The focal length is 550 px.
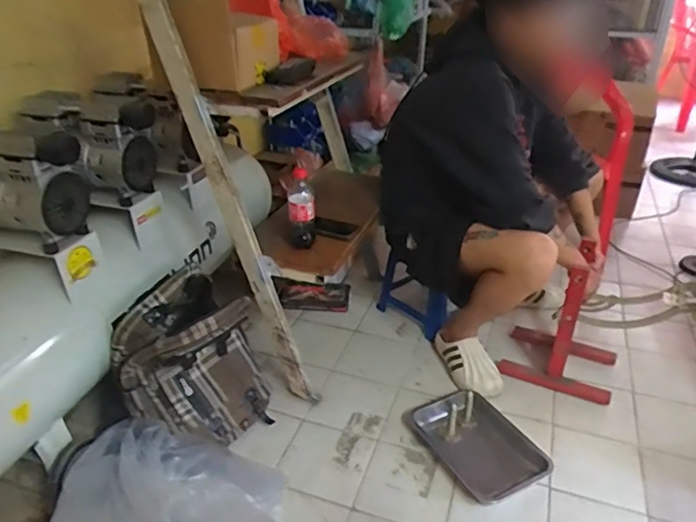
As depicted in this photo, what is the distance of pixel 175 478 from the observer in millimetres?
1005

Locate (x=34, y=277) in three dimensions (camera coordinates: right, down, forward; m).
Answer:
(-0.586, 0.031, 1.032)

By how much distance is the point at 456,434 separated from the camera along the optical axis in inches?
52.48

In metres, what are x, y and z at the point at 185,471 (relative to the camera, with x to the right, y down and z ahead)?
(-0.298, 0.385, 1.012)

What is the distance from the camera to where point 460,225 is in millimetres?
1326

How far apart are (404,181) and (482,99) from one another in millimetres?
272

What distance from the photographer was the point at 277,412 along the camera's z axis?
133.6 cm

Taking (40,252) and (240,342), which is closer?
(40,252)

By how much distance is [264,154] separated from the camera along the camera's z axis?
228.3 centimetres

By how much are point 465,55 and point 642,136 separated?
1.194 m

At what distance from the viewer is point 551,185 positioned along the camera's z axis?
1.509 meters

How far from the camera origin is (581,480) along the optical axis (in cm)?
122.3

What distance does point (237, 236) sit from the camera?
1.257 m

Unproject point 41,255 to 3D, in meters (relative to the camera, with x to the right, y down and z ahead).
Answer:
(-0.560, -0.010, 1.011)

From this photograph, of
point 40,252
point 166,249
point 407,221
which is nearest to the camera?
point 40,252

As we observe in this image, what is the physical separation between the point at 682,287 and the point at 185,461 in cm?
124.1

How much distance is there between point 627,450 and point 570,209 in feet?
2.010

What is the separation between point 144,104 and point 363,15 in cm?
146.8

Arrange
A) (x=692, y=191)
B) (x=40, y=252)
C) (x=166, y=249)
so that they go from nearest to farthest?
(x=40, y=252) → (x=166, y=249) → (x=692, y=191)

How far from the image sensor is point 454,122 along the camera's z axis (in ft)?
4.165

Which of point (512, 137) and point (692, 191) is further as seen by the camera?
point (692, 191)

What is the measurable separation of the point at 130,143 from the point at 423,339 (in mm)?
943

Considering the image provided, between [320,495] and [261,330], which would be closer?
[320,495]
